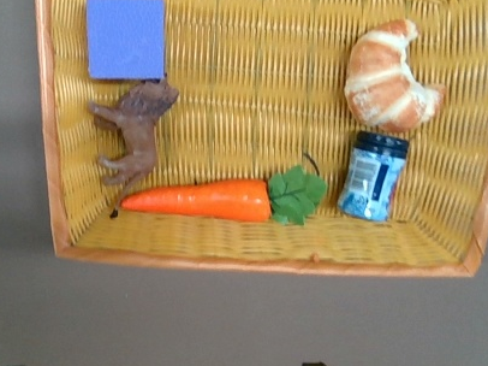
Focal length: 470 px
[request] If someone pokes the left side of the carrot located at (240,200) from the camera's perspective, does it slide closer or farther with respect to the croissant?
A) farther
B) closer
[reply] B
[request] If this photo were printed on thin paper and viewed from the back against a light, which side would the croissant be on, left or right?
A) left
B) right
[reply] A
[request] If the carrot and the blue jar traded places in a tray, with the carrot moving to where the blue jar is, which way in the image would the carrot move, left or right?
A) right
B) left
[reply] A
[request] For the blue jar to be deleted by the crop, which half of the frame should be trimmed off, right or left?
A) right
B) left
[reply] A
[request] A scanner reads this picture one horizontal line at a time, beginning with the top line. Which of the blue jar or the croissant does it reach first?
A) the blue jar
B) the croissant
[reply] B
